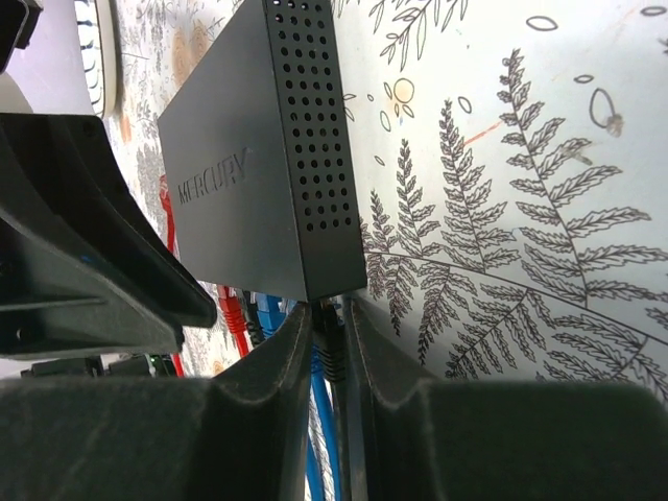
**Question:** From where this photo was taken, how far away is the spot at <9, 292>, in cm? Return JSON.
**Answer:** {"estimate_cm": 16.8}

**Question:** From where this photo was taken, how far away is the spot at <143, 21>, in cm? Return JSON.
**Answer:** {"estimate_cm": 33.8}

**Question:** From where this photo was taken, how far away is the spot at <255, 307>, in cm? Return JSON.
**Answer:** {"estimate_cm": 20.7}

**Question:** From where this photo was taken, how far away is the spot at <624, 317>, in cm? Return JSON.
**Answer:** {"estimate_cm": 7.8}

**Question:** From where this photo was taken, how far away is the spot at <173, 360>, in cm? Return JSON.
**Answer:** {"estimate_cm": 47.4}

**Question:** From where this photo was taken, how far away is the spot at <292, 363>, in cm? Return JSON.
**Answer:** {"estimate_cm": 8.7}

